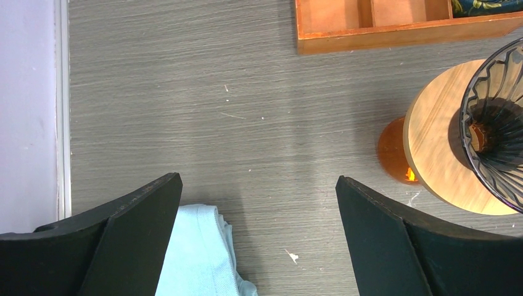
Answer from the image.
[request] how far ahead of the gripper tips is the blue cloth at (x=193, y=247) along its axis
In millimeters, please. Number only.
[reply] 28
[request] sideways offset the blue cloth at (x=193, y=247) vs gripper
In millimeters, please.
[reply] left by 75
